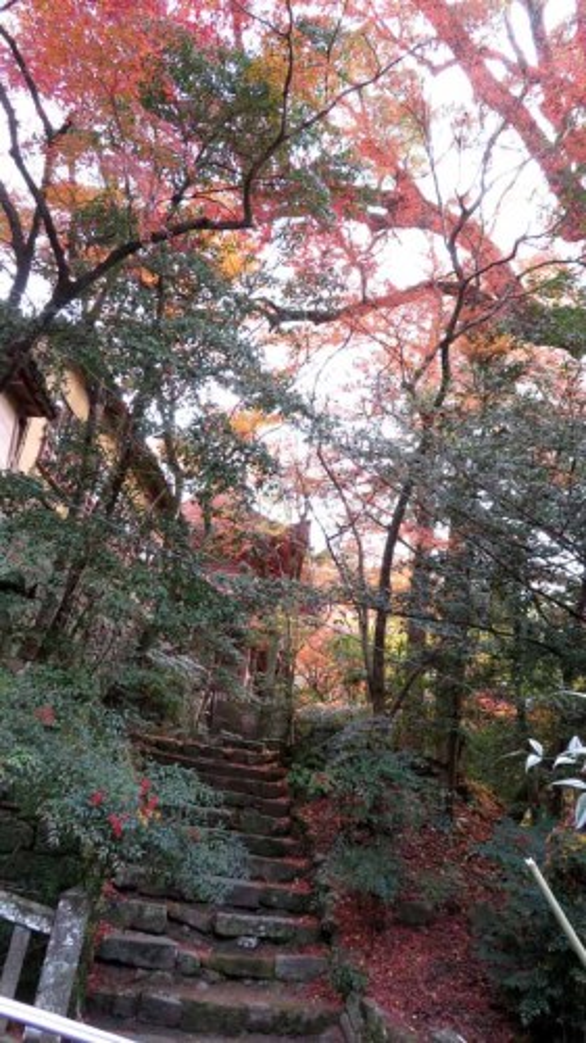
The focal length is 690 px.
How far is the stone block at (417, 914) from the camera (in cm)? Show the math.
Endpoints: (394, 912), (435, 912)
Real size ≈ 37.6 cm
Size in the image = 435 - 394 = 41 px
Depth = focal length · real size / size in the image = 690 · 37.6 / 41 = 632.8 cm
